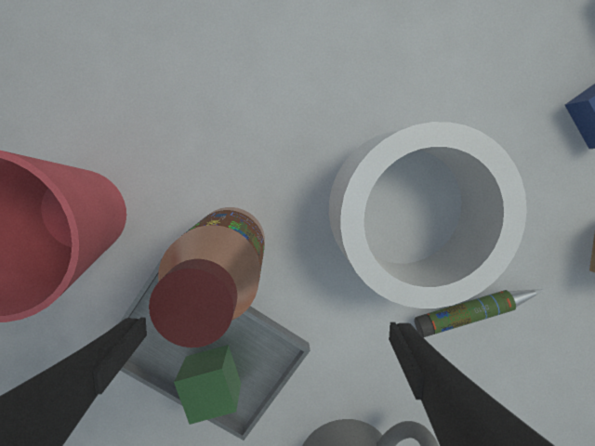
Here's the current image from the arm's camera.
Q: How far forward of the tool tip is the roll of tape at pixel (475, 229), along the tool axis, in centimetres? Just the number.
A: 9.5
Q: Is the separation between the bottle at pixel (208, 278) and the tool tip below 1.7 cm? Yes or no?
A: No
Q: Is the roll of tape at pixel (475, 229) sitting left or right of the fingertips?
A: right
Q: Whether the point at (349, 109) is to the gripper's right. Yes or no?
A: Yes
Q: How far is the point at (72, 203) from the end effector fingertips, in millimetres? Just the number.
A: 101
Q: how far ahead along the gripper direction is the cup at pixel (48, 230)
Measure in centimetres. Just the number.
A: 10.1
